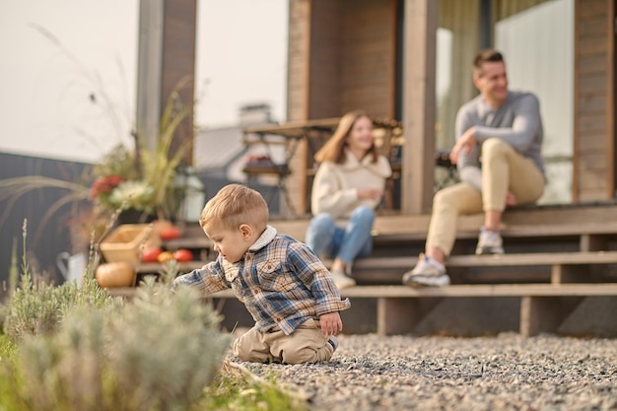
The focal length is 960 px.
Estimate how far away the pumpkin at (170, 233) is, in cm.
690.6
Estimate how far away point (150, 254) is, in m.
6.60
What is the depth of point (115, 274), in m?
6.48
